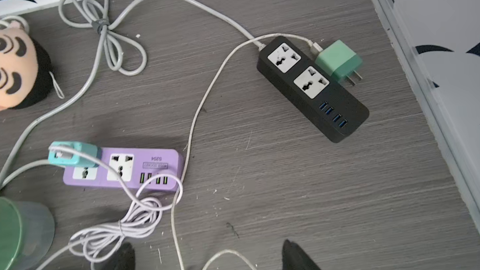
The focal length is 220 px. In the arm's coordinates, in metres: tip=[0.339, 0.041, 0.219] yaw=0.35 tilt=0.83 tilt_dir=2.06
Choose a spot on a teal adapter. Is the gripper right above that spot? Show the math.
Teal adapter: pixel (70, 158)
Going straight down, the gripper lands at: (236, 227)
Offset right in the picture: about -0.188 m
Offset up in the picture: about 0.070 m
Picture right, in the arm's axes = (cos(yaw), sin(yaw)) = (cos(0.35), sin(0.35)) = (0.939, 0.343)
Picture up, in the arm's axes = (-sin(yaw), cos(yaw)) = (-0.343, 0.939)
Move = offset right * picture right + offset up * picture up = -0.188 * (0.939, 0.343) + 0.070 * (-0.343, 0.939) = (-0.201, 0.001) m
Goal = tip + move = (0.339, 0.041) + (-0.201, 0.001) = (0.138, 0.042) m
Distance to move = sqrt((-0.201)^2 + 0.001^2) = 0.201 m
Lined up (within 0.02 m)? 0.201 >= 0.02, so no
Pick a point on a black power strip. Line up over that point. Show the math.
Black power strip: pixel (314, 87)
Going straight down, the gripper lands at: (236, 227)
Offset right in the picture: about 0.110 m
Offset up in the picture: about 0.164 m
Picture right, in the arm's axes = (cos(yaw), sin(yaw)) = (cos(0.35), sin(0.35)) = (0.939, 0.343)
Picture up, in the arm's axes = (-sin(yaw), cos(yaw)) = (-0.343, 0.939)
Move = offset right * picture right + offset up * picture up = 0.110 * (0.939, 0.343) + 0.164 * (-0.343, 0.939) = (0.047, 0.192) m
Goal = tip + move = (0.339, 0.041) + (0.047, 0.192) = (0.386, 0.233) m
Distance to move = sqrt(0.047^2 + 0.192^2) = 0.198 m
Lined up already (within 0.02 m)? 0.198 >= 0.02, so no
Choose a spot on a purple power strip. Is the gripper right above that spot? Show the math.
Purple power strip: pixel (125, 168)
Going straight down, the gripper lands at: (236, 227)
Offset right in the picture: about -0.142 m
Offset up in the picture: about 0.066 m
Picture right, in the arm's axes = (cos(yaw), sin(yaw)) = (cos(0.35), sin(0.35)) = (0.939, 0.343)
Picture up, in the arm's axes = (-sin(yaw), cos(yaw)) = (-0.343, 0.939)
Move = offset right * picture right + offset up * picture up = -0.142 * (0.939, 0.343) + 0.066 * (-0.343, 0.939) = (-0.156, 0.013) m
Goal = tip + move = (0.339, 0.041) + (-0.156, 0.013) = (0.183, 0.054) m
Distance to move = sqrt((-0.156)^2 + 0.013^2) = 0.157 m
Lined up (within 0.02 m)? 0.157 >= 0.02, so no
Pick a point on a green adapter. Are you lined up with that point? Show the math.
Green adapter: pixel (338, 60)
Going straight down, the gripper lands at: (236, 227)
Offset right in the picture: about 0.150 m
Offset up in the picture: about 0.205 m
Picture right, in the arm's axes = (cos(yaw), sin(yaw)) = (cos(0.35), sin(0.35)) = (0.939, 0.343)
Picture up, in the arm's axes = (-sin(yaw), cos(yaw)) = (-0.343, 0.939)
Move = offset right * picture right + offset up * picture up = 0.150 * (0.939, 0.343) + 0.205 * (-0.343, 0.939) = (0.071, 0.244) m
Goal = tip + move = (0.339, 0.041) + (0.071, 0.244) = (0.410, 0.285) m
Distance to move = sqrt(0.071^2 + 0.244^2) = 0.254 m
Lined up (within 0.02 m)? 0.254 >= 0.02, so no
